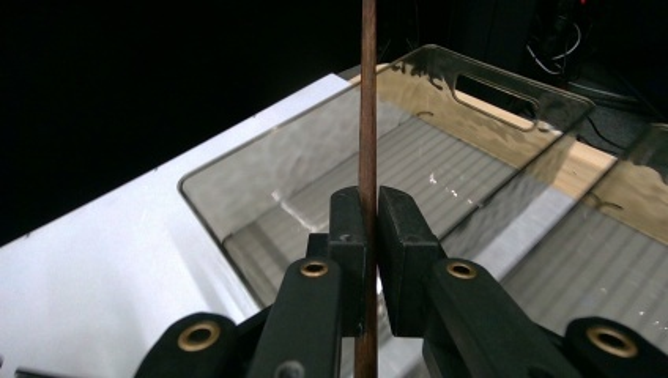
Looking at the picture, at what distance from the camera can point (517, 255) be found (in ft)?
0.814

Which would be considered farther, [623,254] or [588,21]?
[588,21]

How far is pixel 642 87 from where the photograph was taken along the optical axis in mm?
1248

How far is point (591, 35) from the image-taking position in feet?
4.279

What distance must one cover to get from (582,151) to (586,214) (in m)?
0.073

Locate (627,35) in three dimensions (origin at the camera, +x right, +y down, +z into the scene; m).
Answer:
(1.147, -0.599, 1.328)

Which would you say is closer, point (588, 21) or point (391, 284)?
point (391, 284)

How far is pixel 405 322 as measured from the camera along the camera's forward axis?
75 mm

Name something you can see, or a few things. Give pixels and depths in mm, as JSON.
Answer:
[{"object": "thin brown chopstick", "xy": [366, 103], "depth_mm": 118}]

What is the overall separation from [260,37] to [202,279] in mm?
583

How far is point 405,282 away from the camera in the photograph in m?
0.073

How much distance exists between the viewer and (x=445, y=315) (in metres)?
0.061

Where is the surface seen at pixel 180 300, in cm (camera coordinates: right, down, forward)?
(-11.7, 8.5, 26.0)

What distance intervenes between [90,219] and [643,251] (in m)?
0.462

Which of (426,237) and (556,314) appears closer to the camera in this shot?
(426,237)

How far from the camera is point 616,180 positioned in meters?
0.250

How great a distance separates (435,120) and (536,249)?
167mm

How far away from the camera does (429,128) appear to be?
1.171 feet
